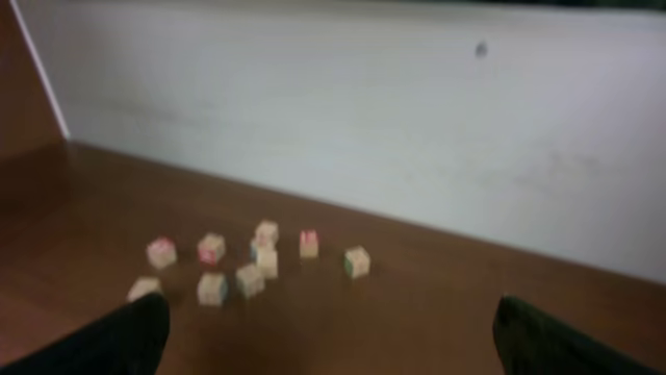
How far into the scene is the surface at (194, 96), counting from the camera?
0.750m
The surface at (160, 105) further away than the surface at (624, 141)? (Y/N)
Y
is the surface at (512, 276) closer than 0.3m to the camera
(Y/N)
N
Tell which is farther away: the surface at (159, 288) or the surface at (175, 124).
the surface at (175, 124)
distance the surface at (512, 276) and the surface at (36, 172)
1.045m
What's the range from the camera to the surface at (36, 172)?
0.793m
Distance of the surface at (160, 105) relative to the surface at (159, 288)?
0.476m
